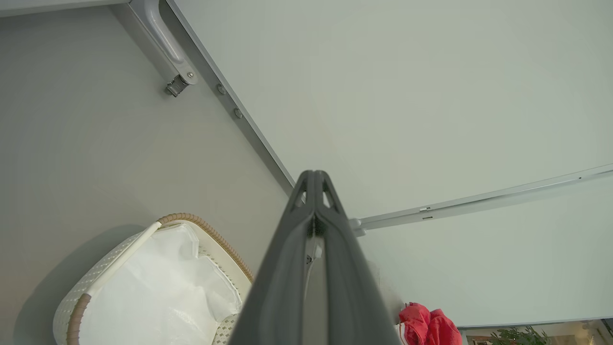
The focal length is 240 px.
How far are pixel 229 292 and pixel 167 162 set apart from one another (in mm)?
324

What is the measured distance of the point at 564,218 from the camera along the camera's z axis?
0.731 meters

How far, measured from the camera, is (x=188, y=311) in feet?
1.396

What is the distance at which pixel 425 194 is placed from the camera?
2.584 ft

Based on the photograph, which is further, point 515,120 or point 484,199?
point 484,199

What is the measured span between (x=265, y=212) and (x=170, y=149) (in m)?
0.356

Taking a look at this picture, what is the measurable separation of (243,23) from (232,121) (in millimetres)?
301

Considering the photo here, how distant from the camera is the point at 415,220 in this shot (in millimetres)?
866

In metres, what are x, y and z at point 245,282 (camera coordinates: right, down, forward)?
(-0.125, 0.244, 0.474)

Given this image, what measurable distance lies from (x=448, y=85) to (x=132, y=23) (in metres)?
0.807

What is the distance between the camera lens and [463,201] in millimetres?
776

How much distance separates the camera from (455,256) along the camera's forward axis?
92.6 cm

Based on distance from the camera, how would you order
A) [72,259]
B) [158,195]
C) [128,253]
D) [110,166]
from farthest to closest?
[158,195] → [110,166] → [72,259] → [128,253]

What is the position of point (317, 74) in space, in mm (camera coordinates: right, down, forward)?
(29, -242, 632)

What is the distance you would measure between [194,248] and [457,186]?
0.769 meters

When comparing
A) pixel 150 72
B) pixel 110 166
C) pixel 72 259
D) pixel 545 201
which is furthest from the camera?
pixel 545 201

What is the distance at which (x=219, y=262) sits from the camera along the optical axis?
1.486ft

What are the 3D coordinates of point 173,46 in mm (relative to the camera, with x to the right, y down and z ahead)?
(-313, -277, 537)

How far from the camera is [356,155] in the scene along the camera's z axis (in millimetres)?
753

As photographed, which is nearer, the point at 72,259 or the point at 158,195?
the point at 72,259

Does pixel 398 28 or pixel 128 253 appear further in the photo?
pixel 398 28

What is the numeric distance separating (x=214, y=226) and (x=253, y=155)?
30.3cm

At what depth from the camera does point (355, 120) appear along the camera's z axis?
2.246ft
